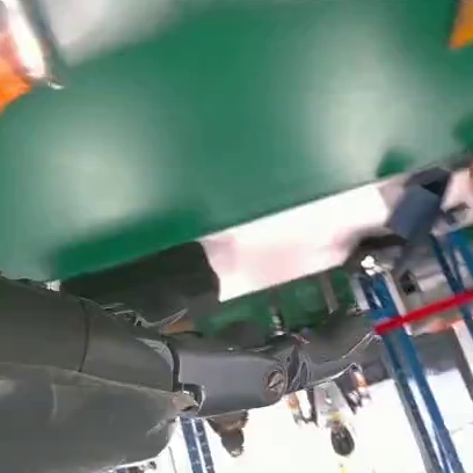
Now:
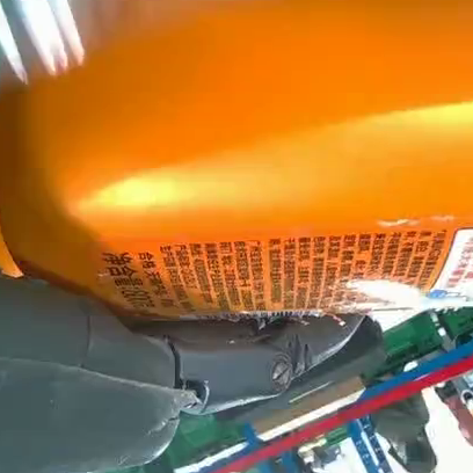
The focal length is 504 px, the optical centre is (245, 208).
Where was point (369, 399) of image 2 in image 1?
hidden
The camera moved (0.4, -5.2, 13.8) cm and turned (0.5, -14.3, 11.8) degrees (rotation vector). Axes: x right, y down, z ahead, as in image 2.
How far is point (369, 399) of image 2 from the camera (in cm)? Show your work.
Match in image 1: hidden, so can't triangulate
Depth ≈ 207.9 cm
